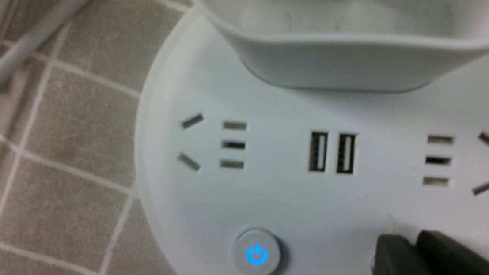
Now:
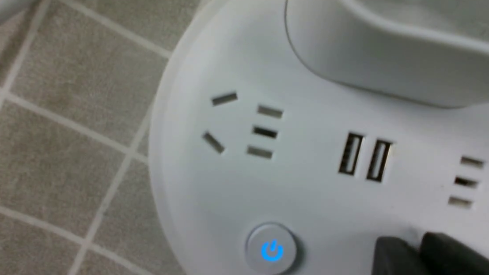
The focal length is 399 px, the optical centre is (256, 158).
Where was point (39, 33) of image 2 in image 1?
[44, 96]
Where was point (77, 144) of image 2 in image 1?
[85, 190]
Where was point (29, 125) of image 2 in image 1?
[43, 177]
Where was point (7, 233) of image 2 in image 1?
[32, 273]
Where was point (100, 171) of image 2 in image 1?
[107, 212]
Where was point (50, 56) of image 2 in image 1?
[55, 115]
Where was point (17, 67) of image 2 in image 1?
[29, 127]
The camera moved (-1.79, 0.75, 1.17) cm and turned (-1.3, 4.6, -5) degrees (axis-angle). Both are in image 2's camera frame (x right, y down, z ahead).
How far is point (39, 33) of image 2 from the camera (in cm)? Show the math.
Same point in image 1: (44, 96)
Lens distortion: small
Without the rotation = (44, 96) rotated by (1.3, -4.6, 5) degrees = (7, 63)
Disparity in x = 7 - 39 = -32 px
Pixels from centre = 7 - 256 = -249 px
Depth = (focal length * move right - pixels from centre * move ahead) / disparity = (399 * (-1.79) - (-249) * 1.17) / (-32) = (-714.21 - (-291.33)) / (-32) = -422.88 / (-32) = 13.2 cm
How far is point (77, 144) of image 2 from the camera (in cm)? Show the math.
Same point in image 1: (85, 190)
Lens distortion: small
Without the rotation = (85, 190) rotated by (1.3, -4.6, 5) degrees = (44, 165)
Disparity in x = 44 - 77 = -33 px
Pixels from centre = 44 - 256 = -212 px
Depth = (focal length * move right - pixels from centre * move ahead) / disparity = (399 * (-1.79) - (-212) * 1.17) / (-33) = (-714.21 - (-248.04)) / (-33) = -466.17 / (-33) = 14.1 cm
